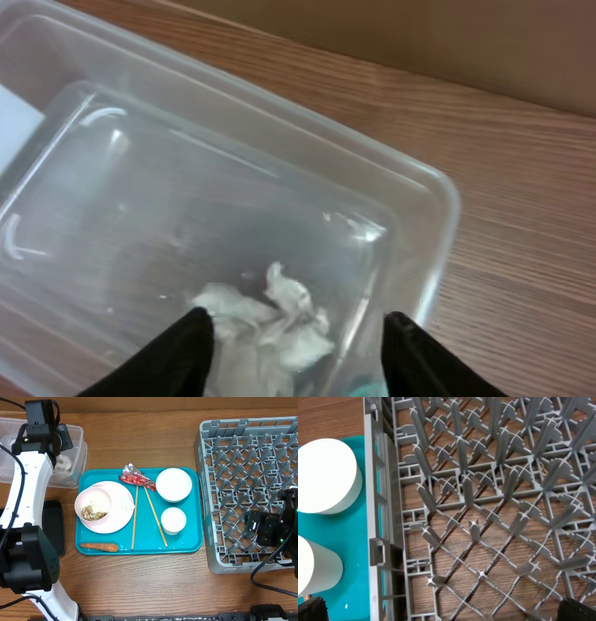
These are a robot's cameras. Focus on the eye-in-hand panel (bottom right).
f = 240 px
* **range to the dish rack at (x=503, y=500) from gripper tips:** 267 millimeters
